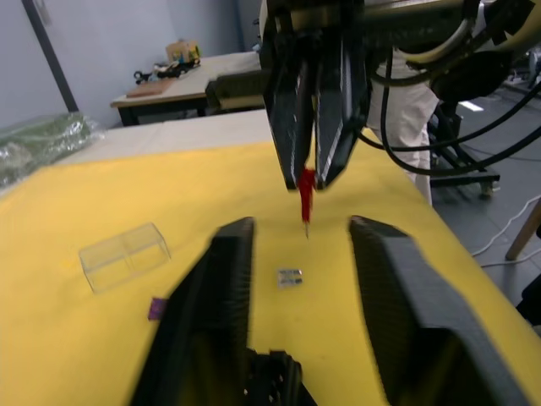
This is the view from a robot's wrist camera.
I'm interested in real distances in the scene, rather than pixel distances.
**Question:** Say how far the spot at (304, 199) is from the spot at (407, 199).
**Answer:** 0.229 metres.

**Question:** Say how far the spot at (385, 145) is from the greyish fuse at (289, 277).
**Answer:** 0.194 metres.

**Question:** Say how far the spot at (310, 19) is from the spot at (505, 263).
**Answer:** 1.243 metres.

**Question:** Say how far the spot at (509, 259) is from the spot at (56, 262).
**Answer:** 1.278 metres.

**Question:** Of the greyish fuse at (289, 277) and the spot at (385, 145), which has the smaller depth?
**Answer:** The greyish fuse at (289, 277).

